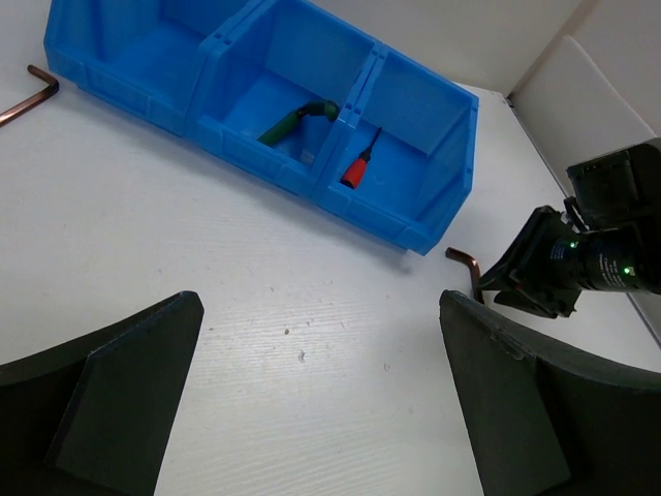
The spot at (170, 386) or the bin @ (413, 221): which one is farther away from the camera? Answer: the bin @ (413, 221)
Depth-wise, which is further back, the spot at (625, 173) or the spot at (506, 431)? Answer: the spot at (625, 173)
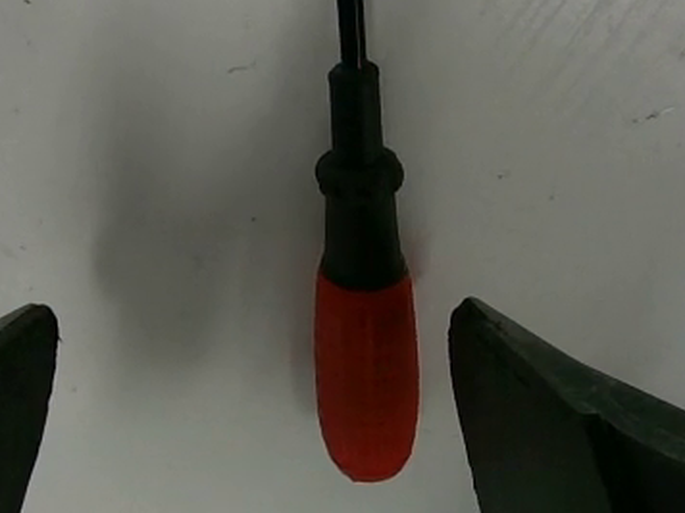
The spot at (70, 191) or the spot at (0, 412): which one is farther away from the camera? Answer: the spot at (70, 191)
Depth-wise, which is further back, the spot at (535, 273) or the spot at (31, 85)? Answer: the spot at (535, 273)
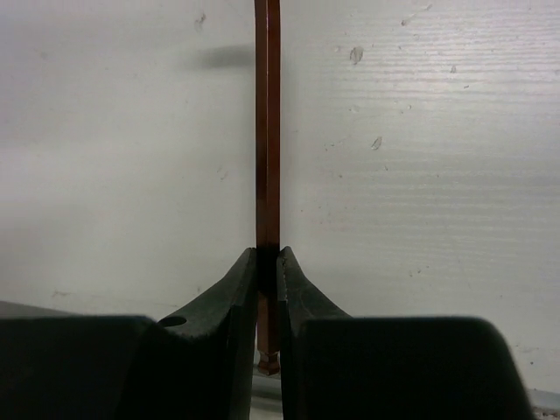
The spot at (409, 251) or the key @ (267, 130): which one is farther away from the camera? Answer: the spot at (409, 251)
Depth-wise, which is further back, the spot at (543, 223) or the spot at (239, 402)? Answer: the spot at (543, 223)
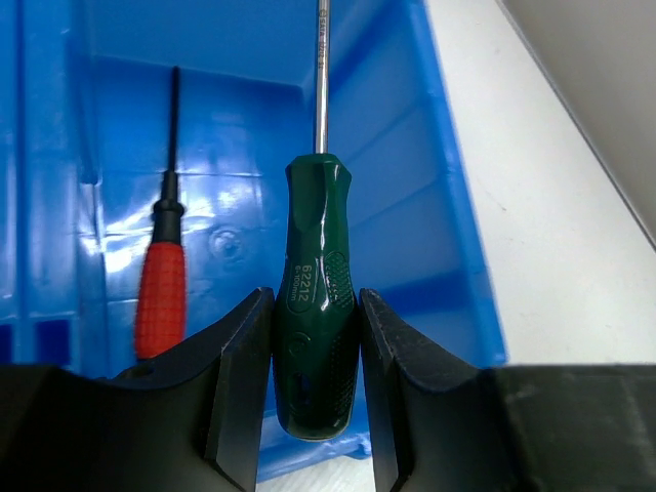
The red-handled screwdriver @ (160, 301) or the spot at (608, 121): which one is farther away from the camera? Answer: the spot at (608, 121)
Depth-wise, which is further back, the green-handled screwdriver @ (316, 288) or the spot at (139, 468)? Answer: the green-handled screwdriver @ (316, 288)
